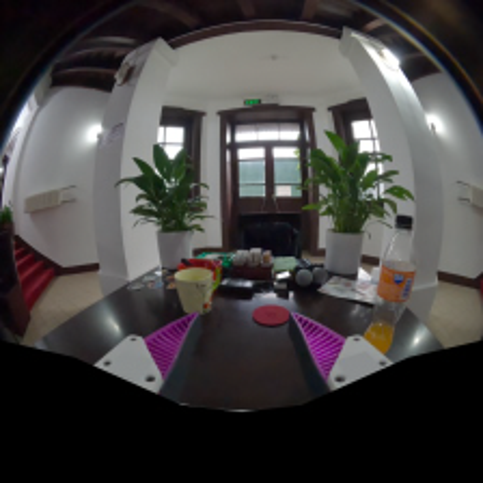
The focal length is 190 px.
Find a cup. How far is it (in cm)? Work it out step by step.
Position in the image: (192, 285)
Opposite edges: (177, 291), (212, 291)
Span in the image = 212 − 177 = 35 px
True span ≈ 8.0 cm
Depth = focal length × true span ÷ span in the image = 190 × 8.0 ÷ 35 = 43.4 cm
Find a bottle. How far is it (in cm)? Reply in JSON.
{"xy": [397, 268], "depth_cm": 17.9}
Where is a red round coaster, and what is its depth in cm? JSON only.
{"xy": [270, 315], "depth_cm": 40.7}
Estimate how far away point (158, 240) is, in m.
0.74
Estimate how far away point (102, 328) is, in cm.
30.1
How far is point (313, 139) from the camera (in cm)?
298.8
